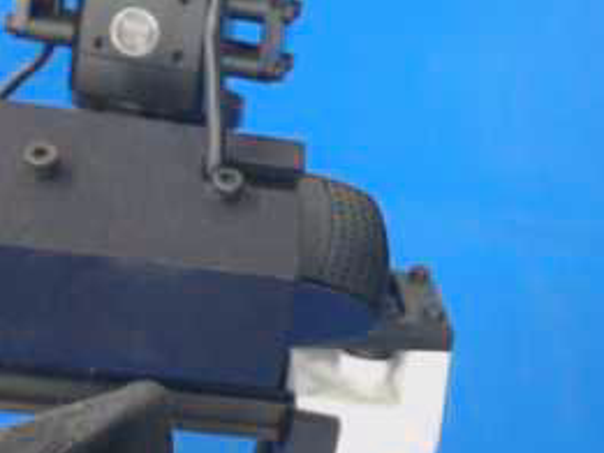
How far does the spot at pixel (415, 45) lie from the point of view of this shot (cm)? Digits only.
64.1
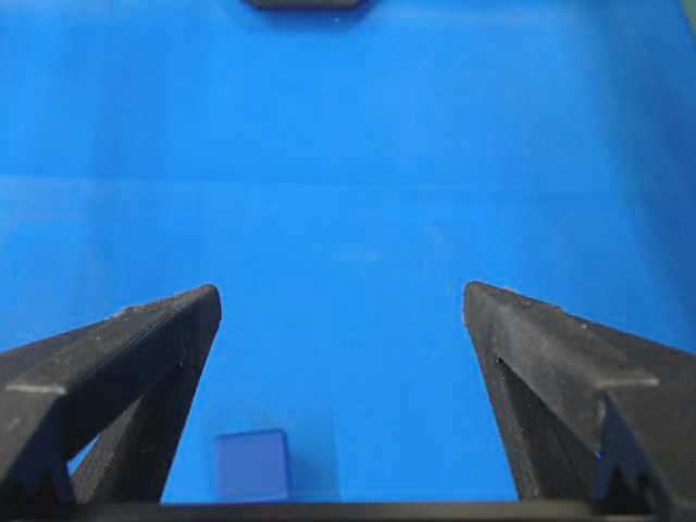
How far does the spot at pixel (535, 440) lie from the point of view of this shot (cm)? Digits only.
12.4
